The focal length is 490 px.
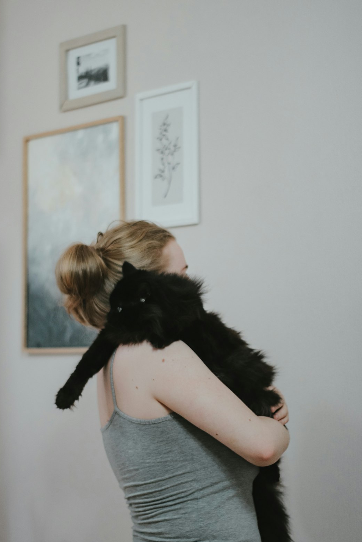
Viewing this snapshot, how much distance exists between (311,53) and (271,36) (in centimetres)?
18

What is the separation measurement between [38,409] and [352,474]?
4.30 feet

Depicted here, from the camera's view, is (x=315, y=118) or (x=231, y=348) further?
(x=315, y=118)

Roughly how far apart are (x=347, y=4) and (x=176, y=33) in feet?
2.20

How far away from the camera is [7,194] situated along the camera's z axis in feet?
7.64

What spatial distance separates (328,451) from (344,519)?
20 cm

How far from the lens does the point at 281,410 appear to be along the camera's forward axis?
1064 mm

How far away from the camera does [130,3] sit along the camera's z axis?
2087 mm

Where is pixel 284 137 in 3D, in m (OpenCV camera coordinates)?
(0.37, -0.47, 1.72)

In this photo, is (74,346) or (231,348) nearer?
(231,348)

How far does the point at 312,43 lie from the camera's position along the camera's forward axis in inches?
66.6

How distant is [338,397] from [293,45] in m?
1.22

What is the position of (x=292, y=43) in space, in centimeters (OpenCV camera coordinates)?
(40, -81, 173)

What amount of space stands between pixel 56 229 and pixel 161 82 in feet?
2.55

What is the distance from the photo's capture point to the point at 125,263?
990mm

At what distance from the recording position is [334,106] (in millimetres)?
1636

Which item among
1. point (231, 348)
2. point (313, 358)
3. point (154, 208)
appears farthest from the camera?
point (154, 208)

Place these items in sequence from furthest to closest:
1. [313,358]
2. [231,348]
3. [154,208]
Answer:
[154,208]
[313,358]
[231,348]

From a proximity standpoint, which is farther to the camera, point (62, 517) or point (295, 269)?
point (62, 517)

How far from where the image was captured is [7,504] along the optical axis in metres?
2.14

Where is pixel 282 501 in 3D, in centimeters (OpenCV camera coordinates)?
(25, 57, 121)

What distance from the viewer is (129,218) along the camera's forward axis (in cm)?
203

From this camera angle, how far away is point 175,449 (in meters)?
0.96
